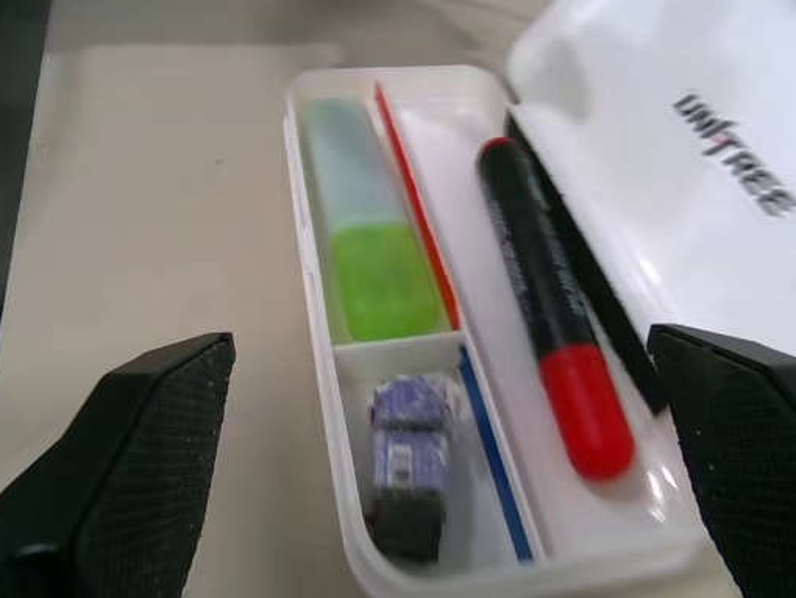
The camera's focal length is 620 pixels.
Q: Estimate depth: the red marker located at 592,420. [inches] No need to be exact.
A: 6 inches.
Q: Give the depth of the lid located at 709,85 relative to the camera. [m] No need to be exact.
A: 0.21 metres.
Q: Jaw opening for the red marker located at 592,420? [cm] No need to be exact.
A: 2 centimetres.
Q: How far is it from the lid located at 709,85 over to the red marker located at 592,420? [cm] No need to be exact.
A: 13 centimetres.
